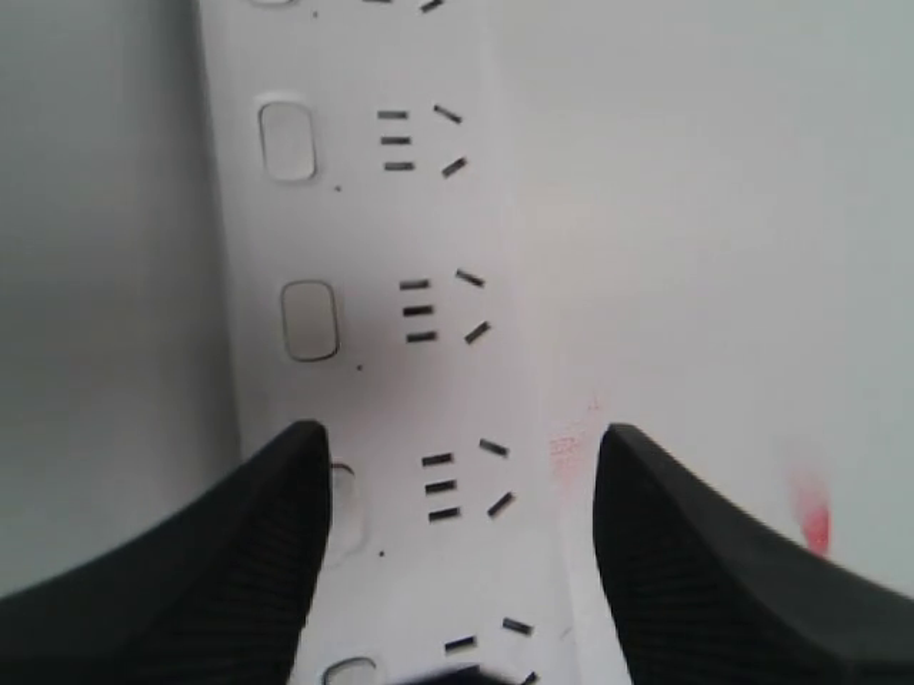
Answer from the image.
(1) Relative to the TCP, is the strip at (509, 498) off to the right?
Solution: Yep.
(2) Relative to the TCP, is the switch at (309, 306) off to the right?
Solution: Nope.
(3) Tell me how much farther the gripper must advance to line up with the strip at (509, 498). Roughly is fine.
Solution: 4 cm.
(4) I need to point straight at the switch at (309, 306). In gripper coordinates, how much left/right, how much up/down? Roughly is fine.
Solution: 3 cm to the left, then 2 cm up.
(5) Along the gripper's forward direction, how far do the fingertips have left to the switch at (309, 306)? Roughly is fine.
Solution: 4 cm.
